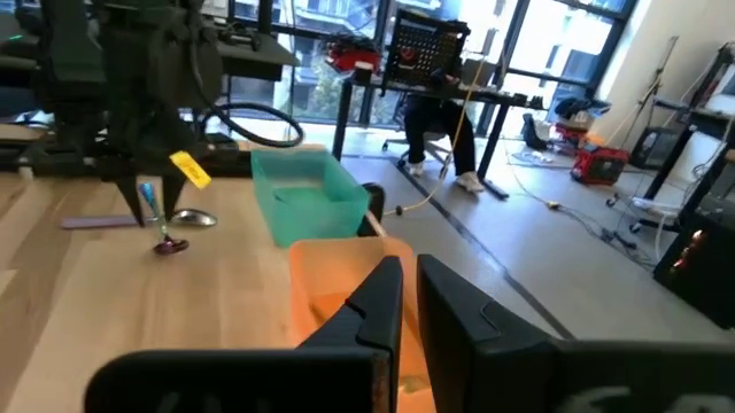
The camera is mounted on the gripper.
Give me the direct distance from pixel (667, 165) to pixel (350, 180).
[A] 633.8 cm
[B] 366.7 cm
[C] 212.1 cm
[B] 366.7 cm

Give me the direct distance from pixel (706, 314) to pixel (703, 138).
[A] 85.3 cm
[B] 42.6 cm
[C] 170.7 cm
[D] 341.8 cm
[C] 170.7 cm

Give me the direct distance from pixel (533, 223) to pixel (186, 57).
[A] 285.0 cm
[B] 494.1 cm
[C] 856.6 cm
[A] 285.0 cm

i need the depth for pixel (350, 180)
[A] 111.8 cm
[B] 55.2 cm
[B] 55.2 cm

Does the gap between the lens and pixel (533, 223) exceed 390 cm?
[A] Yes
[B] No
[B] No

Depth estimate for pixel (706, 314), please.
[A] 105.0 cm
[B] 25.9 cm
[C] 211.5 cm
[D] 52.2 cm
[C] 211.5 cm

